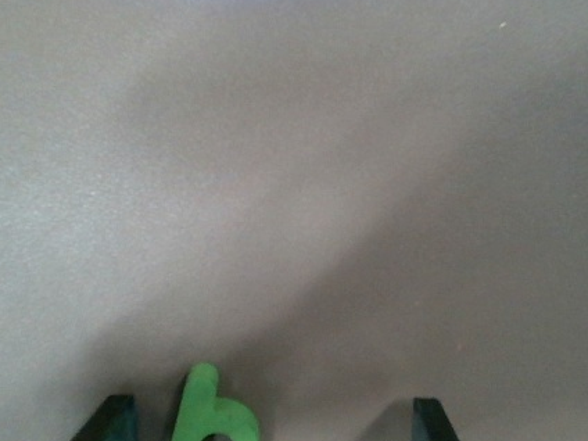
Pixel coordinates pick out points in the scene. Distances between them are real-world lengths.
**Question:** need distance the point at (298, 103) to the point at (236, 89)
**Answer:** The point at (298, 103) and the point at (236, 89) are 0.017m apart.

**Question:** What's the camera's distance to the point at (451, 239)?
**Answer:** The point at (451, 239) lies at roughly 0.147m from the camera.

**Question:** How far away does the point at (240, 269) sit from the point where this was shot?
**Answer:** The z-distance from the camera to the point at (240, 269) is 0.147m.

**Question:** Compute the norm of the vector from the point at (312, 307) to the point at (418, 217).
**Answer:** In the real scene, the point at (312, 307) and the point at (418, 217) are separated by 0.038m, point to point.

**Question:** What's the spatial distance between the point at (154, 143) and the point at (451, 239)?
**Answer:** The estimated distance from the point at (451, 239) to the point at (154, 143) is 0.084m.

